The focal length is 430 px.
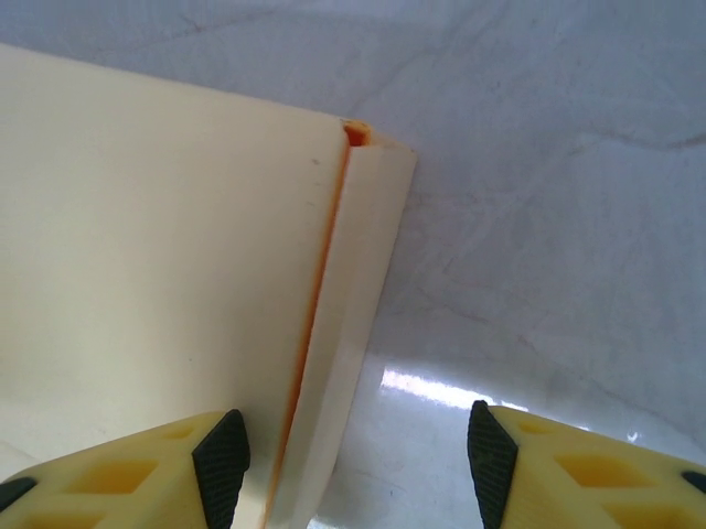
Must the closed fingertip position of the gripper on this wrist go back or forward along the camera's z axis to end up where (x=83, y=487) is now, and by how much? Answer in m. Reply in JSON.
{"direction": "back", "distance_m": 0.030}

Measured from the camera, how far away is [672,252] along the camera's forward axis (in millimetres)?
93

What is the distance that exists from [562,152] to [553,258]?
24 millimetres

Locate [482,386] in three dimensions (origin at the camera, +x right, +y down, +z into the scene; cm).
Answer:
(3.5, 3.1, 11.2)

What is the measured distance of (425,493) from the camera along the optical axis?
0.123 meters

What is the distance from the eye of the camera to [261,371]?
8.8 centimetres

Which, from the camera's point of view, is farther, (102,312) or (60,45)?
(60,45)

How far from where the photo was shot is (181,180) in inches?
3.41

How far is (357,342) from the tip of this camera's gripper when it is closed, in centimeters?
2.0

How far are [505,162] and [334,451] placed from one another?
0.292 ft

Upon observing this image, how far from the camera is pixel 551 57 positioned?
0.094m

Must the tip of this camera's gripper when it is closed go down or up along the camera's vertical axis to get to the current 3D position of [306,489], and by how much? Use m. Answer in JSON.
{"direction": "down", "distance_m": 0.018}

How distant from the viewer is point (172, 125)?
85 mm

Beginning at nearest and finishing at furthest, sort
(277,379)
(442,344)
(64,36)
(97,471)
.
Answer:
1. (97,471)
2. (277,379)
3. (442,344)
4. (64,36)

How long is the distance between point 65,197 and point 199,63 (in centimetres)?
5.2

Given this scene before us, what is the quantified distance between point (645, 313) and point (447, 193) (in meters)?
0.052

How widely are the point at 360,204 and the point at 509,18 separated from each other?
0.191 feet

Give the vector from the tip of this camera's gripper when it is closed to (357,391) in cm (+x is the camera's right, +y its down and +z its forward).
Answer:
(0.1, 0.1, 3.1)

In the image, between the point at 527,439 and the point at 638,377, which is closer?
the point at 527,439

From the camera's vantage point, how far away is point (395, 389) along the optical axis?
12.1 centimetres

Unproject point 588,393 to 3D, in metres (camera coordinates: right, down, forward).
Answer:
(0.058, 0.031, 0.104)

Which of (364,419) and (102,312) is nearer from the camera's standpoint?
(102,312)

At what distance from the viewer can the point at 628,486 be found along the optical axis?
0.061m

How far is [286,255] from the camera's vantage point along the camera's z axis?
0.081 m

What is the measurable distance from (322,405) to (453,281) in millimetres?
45

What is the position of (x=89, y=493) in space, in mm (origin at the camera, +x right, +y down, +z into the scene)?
(-36, 32, 60)

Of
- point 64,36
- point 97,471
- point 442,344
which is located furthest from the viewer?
point 64,36
